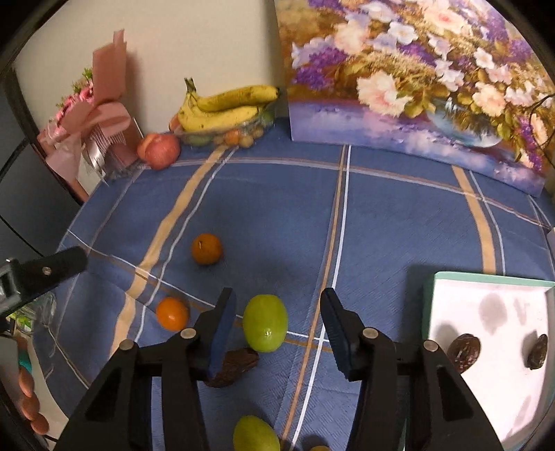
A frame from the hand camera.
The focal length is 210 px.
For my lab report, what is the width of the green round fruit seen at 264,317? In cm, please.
Around 3.7 centimeters.
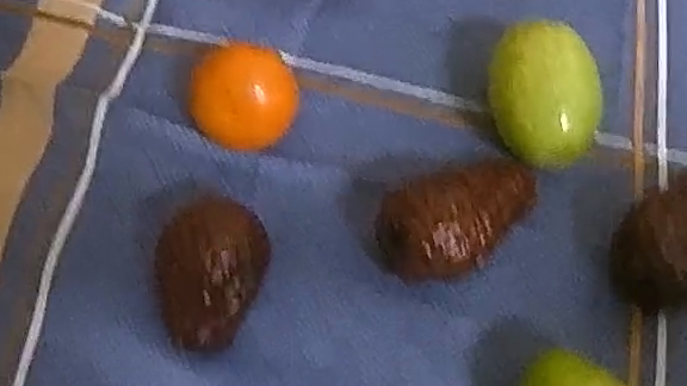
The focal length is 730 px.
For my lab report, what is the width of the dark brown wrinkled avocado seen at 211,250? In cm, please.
Around 3.2 centimeters.
